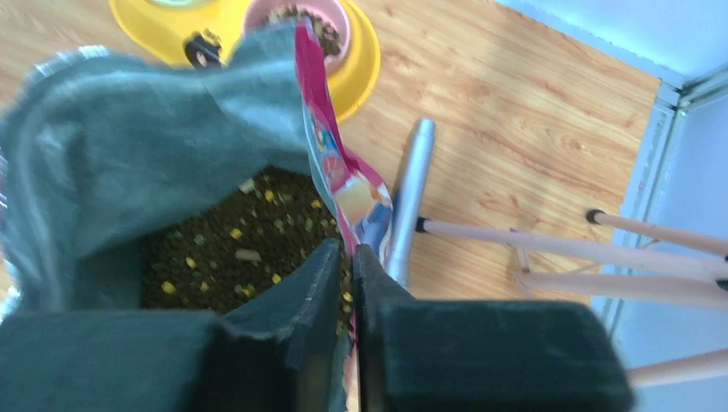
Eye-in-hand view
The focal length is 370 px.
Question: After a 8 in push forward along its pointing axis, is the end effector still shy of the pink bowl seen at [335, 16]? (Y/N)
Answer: Y.

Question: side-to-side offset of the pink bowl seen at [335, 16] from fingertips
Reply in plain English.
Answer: Taken left-right from the claw, the pink bowl seen at [335, 16] is located 1.0 in to the left.

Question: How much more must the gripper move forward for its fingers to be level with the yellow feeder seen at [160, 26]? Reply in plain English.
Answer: Counting only the direction the gripper points, the yellow feeder seen at [160, 26] is ahead of the jaw tips by 14.1 in.

